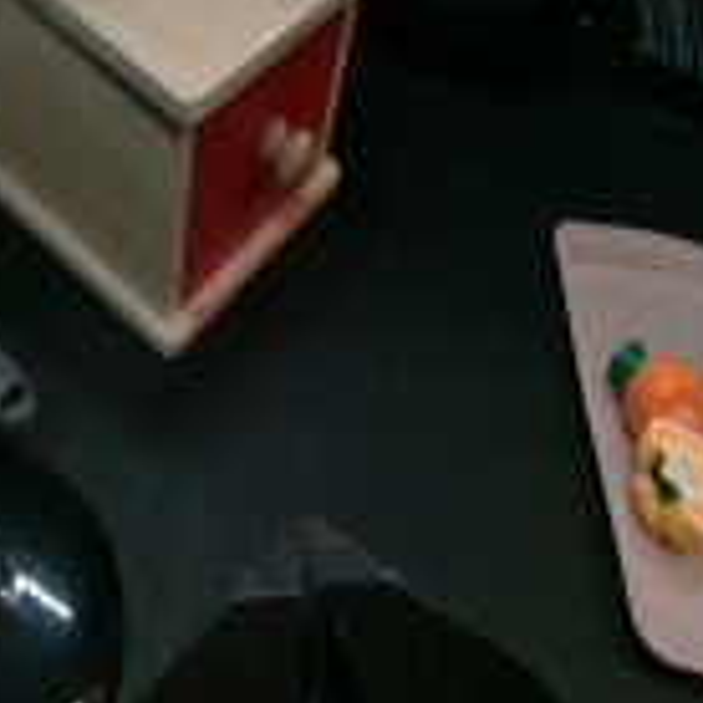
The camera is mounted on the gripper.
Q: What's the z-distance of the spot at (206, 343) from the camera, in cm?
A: 41.1 cm.
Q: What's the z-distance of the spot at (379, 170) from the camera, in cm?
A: 51.5 cm.
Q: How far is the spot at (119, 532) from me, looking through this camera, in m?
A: 0.344 m.
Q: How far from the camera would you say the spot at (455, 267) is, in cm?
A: 48.6 cm.
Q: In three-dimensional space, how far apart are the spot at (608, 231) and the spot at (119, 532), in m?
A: 0.341 m.
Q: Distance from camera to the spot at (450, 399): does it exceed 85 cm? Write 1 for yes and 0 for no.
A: 0
